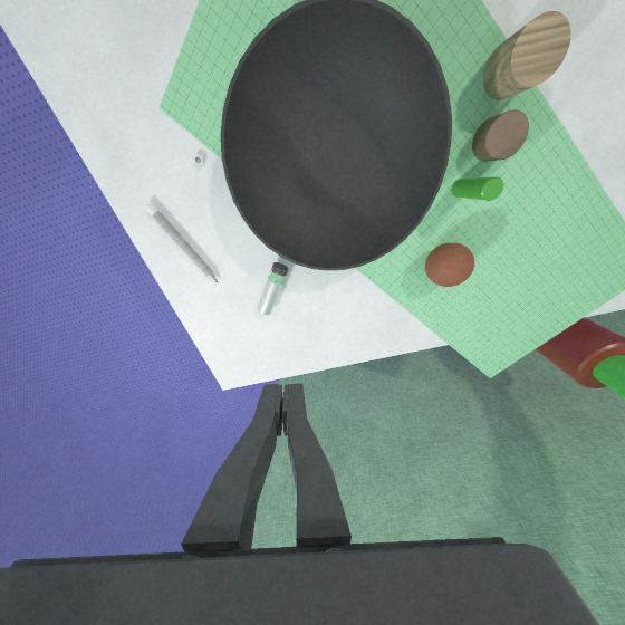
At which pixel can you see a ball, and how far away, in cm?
[450, 265], 26.5 cm

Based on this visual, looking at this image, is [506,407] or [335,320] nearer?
[335,320]

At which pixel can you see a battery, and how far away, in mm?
(272, 288), 311 mm

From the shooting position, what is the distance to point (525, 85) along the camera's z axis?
203mm

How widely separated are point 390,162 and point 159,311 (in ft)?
3.912

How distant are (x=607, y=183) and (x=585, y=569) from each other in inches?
18.27

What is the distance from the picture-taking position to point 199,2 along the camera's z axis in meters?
0.209

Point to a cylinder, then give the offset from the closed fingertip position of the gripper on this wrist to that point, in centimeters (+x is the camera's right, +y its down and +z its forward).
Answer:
[478,188], offset (16.9, -15.9, 10.4)

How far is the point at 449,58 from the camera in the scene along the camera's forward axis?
8.78 inches

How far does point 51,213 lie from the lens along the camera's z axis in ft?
3.060

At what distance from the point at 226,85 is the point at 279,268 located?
182 millimetres

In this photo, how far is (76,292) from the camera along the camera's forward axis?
1089 mm

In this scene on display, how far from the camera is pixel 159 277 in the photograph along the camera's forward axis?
0.328 m

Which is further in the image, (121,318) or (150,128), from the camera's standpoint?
(121,318)

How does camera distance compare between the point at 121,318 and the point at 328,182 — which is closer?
the point at 328,182

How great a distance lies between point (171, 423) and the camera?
1.500m

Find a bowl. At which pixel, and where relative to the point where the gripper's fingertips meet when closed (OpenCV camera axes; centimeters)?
(336, 132), offset (3.9, -22.5, 12.4)

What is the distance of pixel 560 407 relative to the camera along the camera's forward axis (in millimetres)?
473

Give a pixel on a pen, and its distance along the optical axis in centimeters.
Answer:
[180,240], 29.5 centimeters

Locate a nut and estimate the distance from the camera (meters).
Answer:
[196, 162], 0.262 meters

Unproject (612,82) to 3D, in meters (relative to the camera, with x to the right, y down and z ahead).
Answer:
(0.283, -0.218, 0.230)

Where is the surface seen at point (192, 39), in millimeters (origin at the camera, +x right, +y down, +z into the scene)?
(-108, -246, 219)

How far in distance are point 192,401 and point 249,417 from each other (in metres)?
0.342
